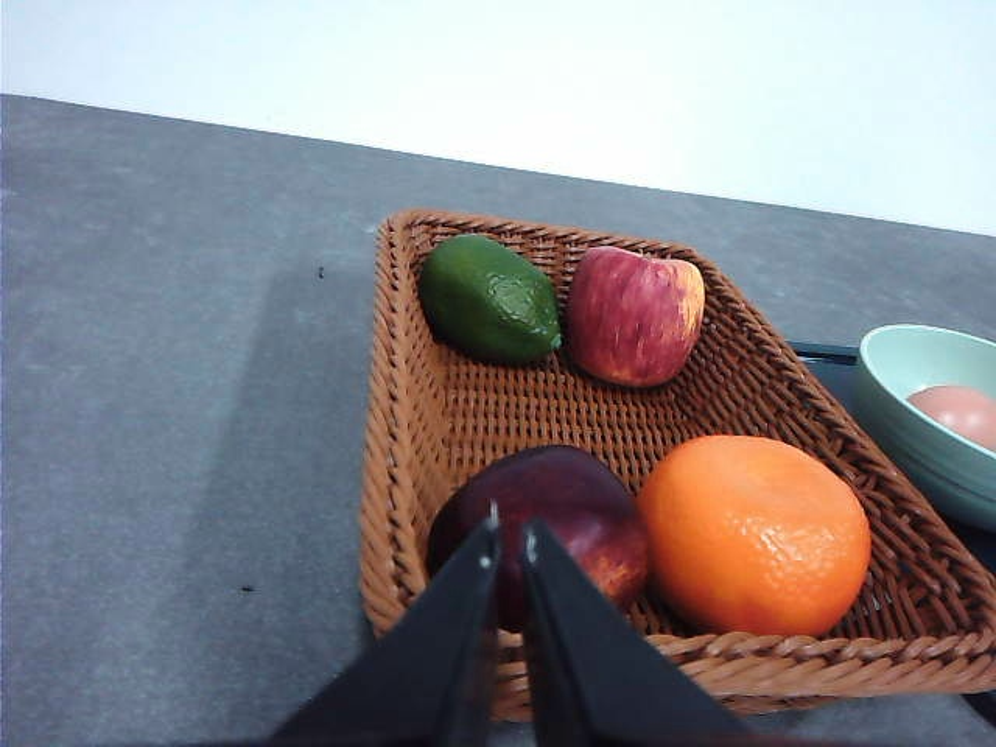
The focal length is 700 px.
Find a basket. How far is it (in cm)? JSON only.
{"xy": [447, 413], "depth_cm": 33.0}
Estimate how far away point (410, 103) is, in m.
0.68
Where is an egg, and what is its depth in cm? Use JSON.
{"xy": [962, 408], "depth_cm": 39.5}
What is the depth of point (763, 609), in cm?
21.5
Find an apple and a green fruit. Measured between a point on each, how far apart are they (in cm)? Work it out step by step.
Apple: at (634, 304), depth ~ 34.0 cm
Green fruit: at (489, 302), depth ~ 34.8 cm
Difference across the image ~ 7.0 cm
Depth difference = 34.8 - 34.0 = 0.8 cm
Straight-line distance = sqrt(difference across the image**2 + depth difference**2) = sqrt(7.0**2 + 0.8**2) = 7.0 cm
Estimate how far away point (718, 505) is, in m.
0.23
